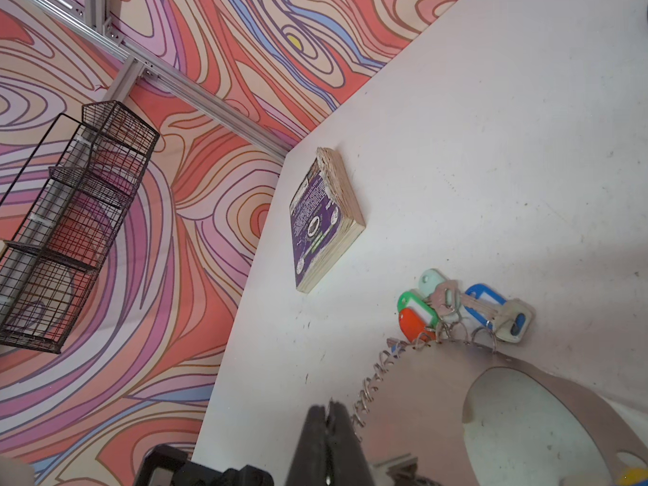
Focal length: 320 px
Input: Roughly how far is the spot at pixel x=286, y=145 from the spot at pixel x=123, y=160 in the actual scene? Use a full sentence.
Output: Measured point to point, the spot at pixel x=286, y=145 and the spot at pixel x=123, y=160 are 37.3 cm apart.
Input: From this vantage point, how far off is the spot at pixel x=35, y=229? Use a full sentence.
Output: The z-distance from the camera to the spot at pixel x=35, y=229 is 53.5 cm.
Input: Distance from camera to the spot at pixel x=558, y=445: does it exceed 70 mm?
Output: Yes
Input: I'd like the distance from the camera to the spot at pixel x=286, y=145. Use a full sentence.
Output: The distance from the camera to the spot at pixel x=286, y=145 is 83.3 cm.
